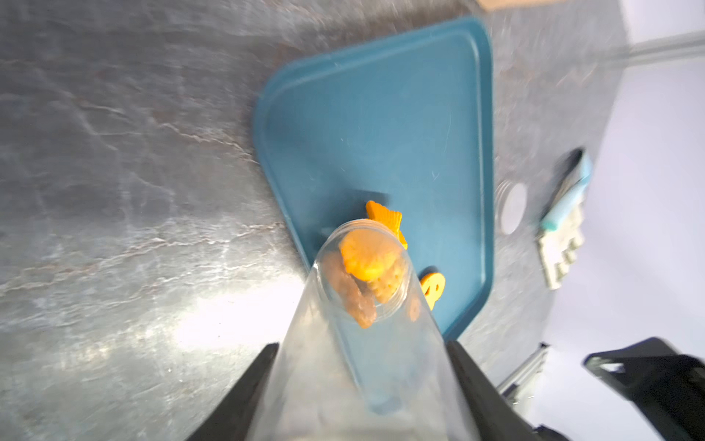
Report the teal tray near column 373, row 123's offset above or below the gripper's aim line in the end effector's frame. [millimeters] up by 65 millimetres
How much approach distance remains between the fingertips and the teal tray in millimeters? 117 millimetres
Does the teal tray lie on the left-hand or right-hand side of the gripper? right
